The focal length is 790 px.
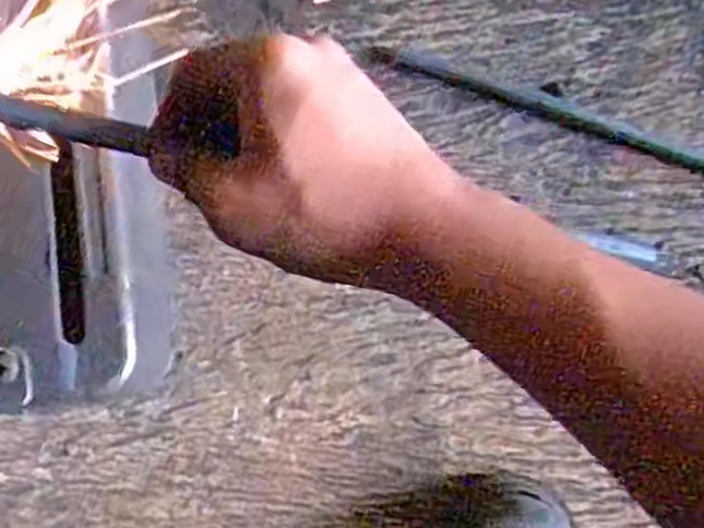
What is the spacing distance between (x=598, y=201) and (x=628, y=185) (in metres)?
0.02

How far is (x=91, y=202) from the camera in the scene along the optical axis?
445mm

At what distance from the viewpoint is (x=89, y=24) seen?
17.41 inches

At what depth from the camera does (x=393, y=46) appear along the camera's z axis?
1.685ft

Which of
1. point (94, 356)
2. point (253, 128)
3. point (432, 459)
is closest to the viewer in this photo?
point (253, 128)

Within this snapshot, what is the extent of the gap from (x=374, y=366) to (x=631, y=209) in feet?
0.65

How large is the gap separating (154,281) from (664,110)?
0.35 m

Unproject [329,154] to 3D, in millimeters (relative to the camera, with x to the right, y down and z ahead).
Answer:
(-7, -35, 250)

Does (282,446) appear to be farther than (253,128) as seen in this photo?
Yes

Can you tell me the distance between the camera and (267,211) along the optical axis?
0.829 ft

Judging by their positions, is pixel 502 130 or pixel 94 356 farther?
pixel 502 130

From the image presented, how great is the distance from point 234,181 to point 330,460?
280mm

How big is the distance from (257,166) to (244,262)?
9.94 inches

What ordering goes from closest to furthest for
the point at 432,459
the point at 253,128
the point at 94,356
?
the point at 253,128 < the point at 94,356 < the point at 432,459

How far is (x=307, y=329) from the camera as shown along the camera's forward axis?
50.3 cm

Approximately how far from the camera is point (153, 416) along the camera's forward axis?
0.50 meters

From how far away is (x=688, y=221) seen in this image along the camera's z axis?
0.51 m

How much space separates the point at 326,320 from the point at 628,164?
0.22 metres

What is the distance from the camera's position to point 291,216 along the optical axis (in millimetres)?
252

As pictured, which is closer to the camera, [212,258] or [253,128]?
[253,128]

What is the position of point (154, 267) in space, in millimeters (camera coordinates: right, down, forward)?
(-124, 2, 502)

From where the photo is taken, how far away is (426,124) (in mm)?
513

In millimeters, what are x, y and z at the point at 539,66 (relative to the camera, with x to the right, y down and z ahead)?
(123, -130, 513)
